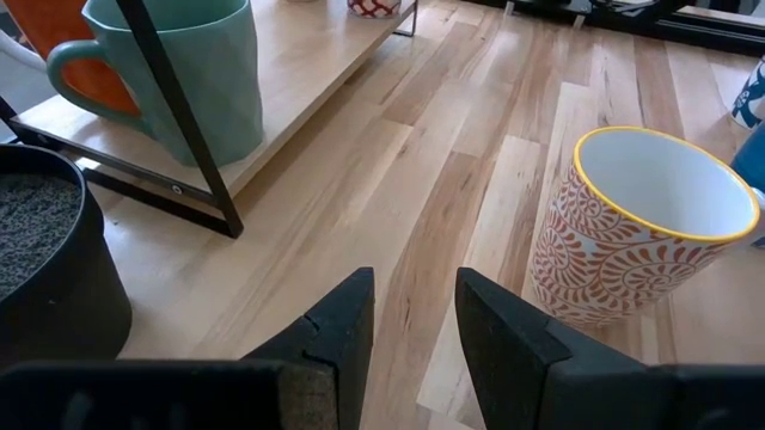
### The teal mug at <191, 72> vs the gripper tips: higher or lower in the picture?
The teal mug at <191, 72> is higher in the picture.

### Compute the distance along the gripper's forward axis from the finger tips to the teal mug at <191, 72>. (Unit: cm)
Along the tool axis, the teal mug at <191, 72> sits beyond the tool tip by 13.6 centimetres.

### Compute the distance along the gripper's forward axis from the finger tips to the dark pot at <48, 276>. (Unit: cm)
Along the tool axis, the dark pot at <48, 276> sits beyond the tool tip by 4.7 centimetres.

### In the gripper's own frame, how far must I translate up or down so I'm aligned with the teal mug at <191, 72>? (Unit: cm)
The up/down offset of the teal mug at <191, 72> from the tool axis, in the tool frame, is 5.9 centimetres up.

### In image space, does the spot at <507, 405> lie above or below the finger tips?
In the camera image, the spot at <507, 405> is below the finger tips.

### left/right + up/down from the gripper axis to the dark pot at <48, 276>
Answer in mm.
The sideways and vertical offset from the gripper's axis to the dark pot at <48, 276> is 152 millimetres to the left and 23 millimetres down.

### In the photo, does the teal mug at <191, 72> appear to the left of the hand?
Yes

